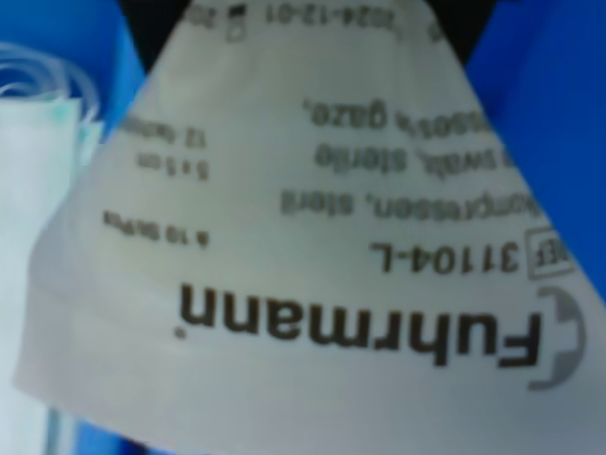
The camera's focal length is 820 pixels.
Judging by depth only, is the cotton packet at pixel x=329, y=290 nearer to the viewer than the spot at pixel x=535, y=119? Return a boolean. true
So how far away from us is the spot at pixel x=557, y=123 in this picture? The photo places the spot at pixel x=557, y=123 at a depth of 31.2cm.
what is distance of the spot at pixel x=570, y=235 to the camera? The range from the camera to the spot at pixel x=570, y=235 is 30.1cm.
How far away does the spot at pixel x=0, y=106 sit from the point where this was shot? From where the picture was taken, the spot at pixel x=0, y=106 is about 33.3cm away.
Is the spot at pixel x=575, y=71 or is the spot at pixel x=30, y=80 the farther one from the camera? Comparing how far the spot at pixel x=575, y=71 and the spot at pixel x=30, y=80 are from the camera, the farther is the spot at pixel x=30, y=80.
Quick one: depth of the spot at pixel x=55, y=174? In this image, the depth of the spot at pixel x=55, y=174 is roughly 32.3cm.
